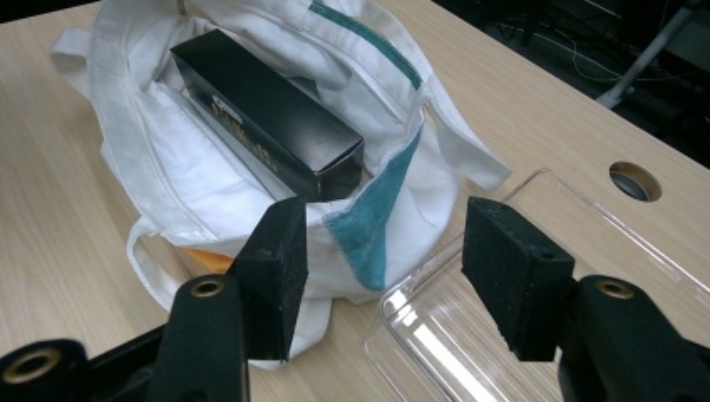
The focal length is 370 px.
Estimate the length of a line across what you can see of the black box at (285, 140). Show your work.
Physical span ~ 18.9 cm
Edge pixels: (173, 55), (350, 190)
Apparent span = sqrt((350 - 173)**2 + (190 - 55)**2) = 223 px
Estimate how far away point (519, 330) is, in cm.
7.5
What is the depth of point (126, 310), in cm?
23.3
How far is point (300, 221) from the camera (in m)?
0.090
